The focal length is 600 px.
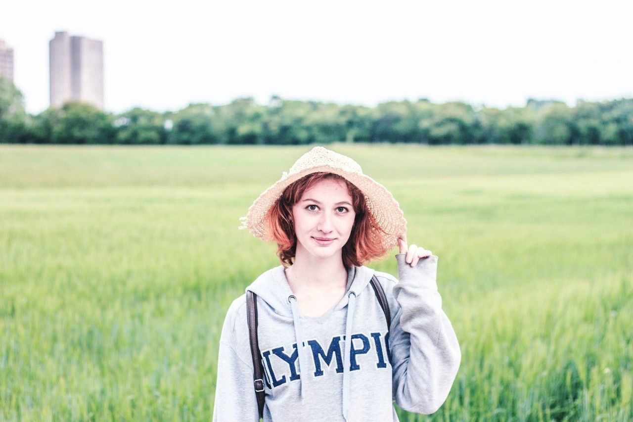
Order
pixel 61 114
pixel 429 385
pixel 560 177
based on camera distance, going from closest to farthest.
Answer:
pixel 429 385
pixel 560 177
pixel 61 114

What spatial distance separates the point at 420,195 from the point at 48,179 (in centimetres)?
1371

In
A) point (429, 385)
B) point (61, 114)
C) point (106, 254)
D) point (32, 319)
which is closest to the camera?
point (429, 385)

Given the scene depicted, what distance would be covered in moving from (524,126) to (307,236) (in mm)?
80592

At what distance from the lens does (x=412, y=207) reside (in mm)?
15516

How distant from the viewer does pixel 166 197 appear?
16.7 meters

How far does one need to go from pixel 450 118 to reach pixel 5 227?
69.8 meters

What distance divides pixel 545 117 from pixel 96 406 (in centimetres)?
7585

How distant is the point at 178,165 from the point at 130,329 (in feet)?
97.6

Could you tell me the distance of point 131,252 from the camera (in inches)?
308

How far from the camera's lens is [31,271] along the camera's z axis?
6.66 meters

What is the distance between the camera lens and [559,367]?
11.9ft

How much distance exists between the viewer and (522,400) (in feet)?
10.8

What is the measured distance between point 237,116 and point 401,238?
5839 cm

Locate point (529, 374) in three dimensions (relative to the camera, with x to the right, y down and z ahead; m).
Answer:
(1.25, 0.96, 3.49)

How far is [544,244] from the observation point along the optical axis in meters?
9.71

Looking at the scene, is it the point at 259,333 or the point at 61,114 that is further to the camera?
the point at 61,114

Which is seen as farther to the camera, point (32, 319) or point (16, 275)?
point (16, 275)

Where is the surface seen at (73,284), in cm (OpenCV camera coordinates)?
(-252, 76, 619)

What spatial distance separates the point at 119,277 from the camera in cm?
644

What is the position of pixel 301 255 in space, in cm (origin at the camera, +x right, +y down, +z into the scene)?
(-5, 14, 192)

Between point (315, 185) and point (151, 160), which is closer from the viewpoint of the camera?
point (315, 185)

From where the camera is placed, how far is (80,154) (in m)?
36.7
